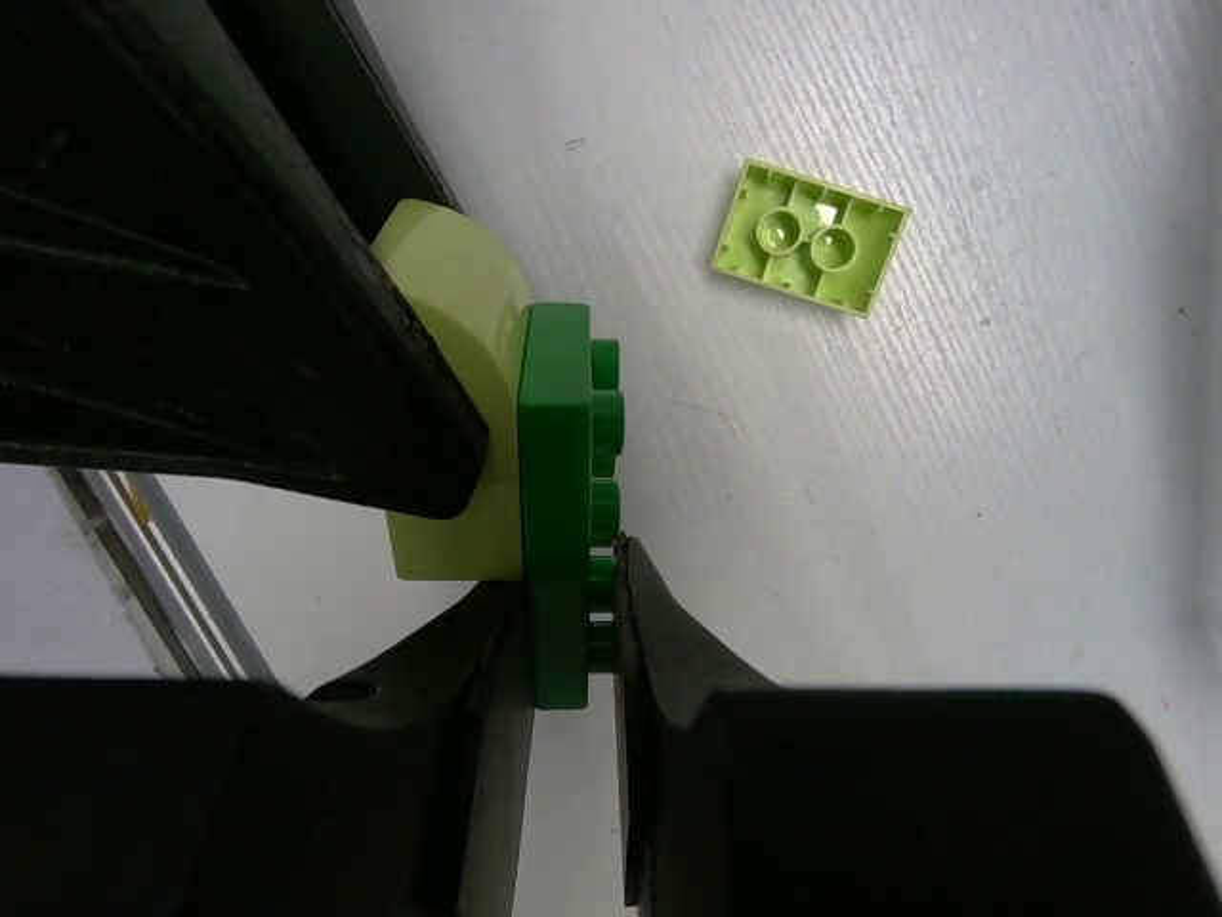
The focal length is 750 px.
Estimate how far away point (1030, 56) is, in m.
0.209
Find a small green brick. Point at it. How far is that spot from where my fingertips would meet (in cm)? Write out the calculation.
Where the fingertips would meet: at (579, 553), depth ≈ 14.9 cm
Small green brick: at (812, 239), depth ≈ 21.1 cm
Ahead = object depth − fingertip depth = 21.1 − 14.9 = 6.2 cm
Right of the fingertips ≈ 6.3 cm
Down from the fingertips ≈ -8.2 cm
Distance = √(ahead² + right² + down²) = √(6.2² + 6.3² + (-8.2)²) = 12.1 cm
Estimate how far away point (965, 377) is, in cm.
23.2
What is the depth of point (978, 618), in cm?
24.9
